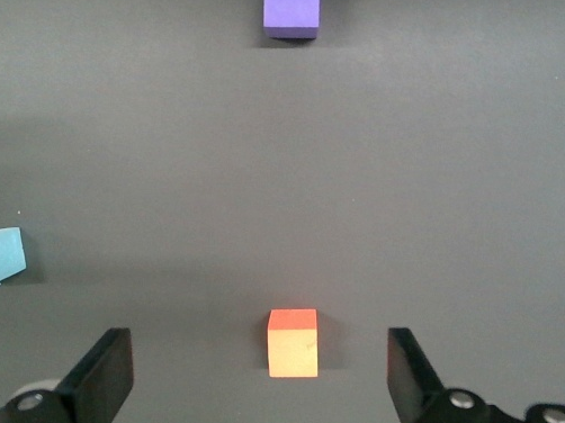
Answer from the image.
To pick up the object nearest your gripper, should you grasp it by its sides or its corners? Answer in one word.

Sides

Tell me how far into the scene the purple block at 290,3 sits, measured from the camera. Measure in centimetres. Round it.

47 centimeters

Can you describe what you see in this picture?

I see a plain grey surface with an orange block near my black gripper, a light blue block at the left edge and a purple block at the top edge.

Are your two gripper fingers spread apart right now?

Yes, they are spread apart.

